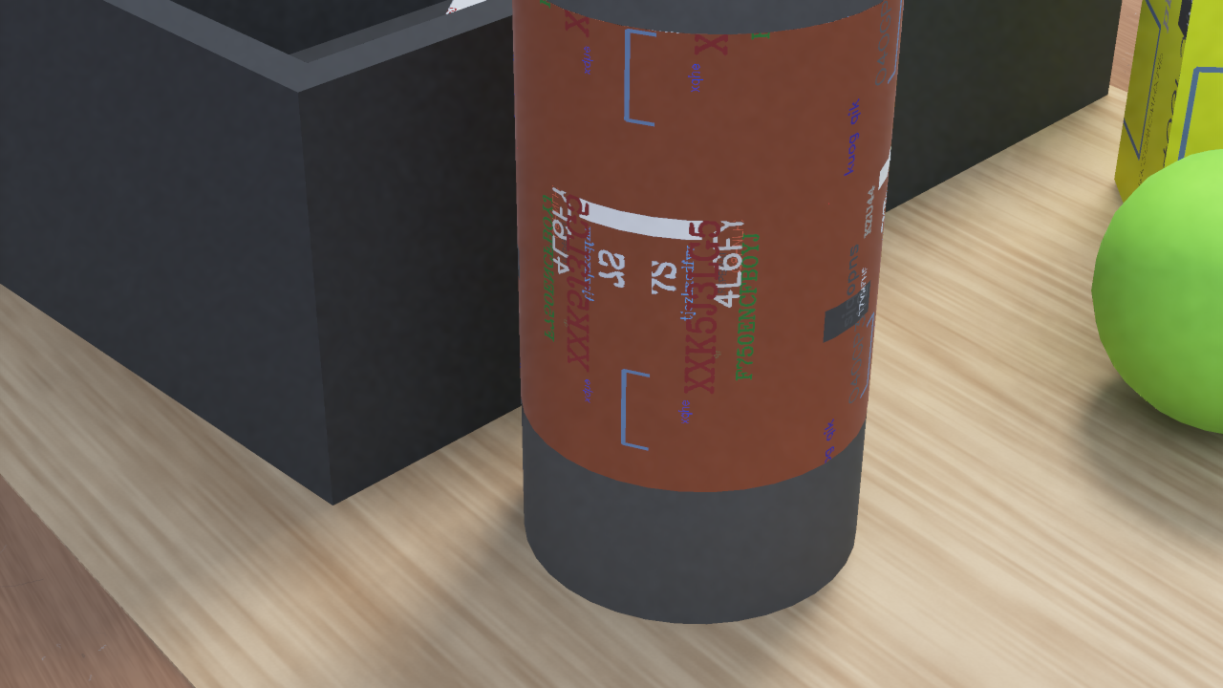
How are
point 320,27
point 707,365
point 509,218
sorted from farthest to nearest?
point 320,27 → point 509,218 → point 707,365

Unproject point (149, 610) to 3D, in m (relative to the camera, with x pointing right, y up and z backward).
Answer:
(-0.115, -0.066, -0.482)

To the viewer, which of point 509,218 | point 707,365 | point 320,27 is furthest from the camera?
point 320,27

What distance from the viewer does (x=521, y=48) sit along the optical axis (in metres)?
0.431

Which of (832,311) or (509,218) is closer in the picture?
(832,311)

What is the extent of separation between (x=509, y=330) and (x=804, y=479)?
11.5cm

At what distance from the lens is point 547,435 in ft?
1.550

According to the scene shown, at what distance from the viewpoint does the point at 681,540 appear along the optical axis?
0.465 m

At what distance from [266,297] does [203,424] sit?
0.215 ft

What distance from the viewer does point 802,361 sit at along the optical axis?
0.446 m

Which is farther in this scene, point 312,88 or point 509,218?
point 509,218

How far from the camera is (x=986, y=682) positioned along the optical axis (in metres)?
0.460

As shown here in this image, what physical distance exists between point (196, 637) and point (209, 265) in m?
0.103

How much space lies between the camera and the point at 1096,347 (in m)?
0.591

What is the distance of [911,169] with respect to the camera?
0.667m

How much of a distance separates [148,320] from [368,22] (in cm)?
27.3

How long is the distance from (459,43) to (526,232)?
64mm

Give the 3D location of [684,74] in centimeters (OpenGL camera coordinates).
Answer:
(1.5, 5.6, -40.2)

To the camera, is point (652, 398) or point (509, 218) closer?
point (652, 398)

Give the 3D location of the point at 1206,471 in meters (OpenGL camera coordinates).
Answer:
(0.164, -0.035, -0.535)

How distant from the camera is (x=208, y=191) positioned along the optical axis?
1.653ft

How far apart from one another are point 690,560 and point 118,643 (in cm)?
14.1

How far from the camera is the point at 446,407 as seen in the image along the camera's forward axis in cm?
53.8
